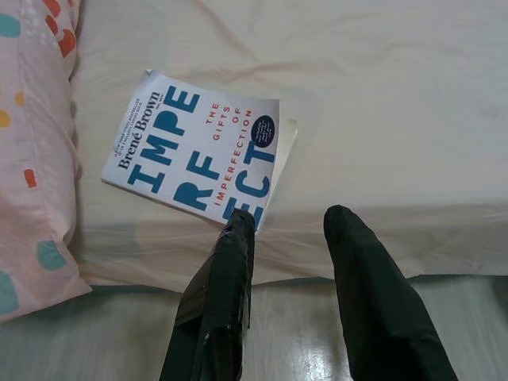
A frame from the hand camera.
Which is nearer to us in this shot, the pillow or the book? the pillow
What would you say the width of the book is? 20.4 cm
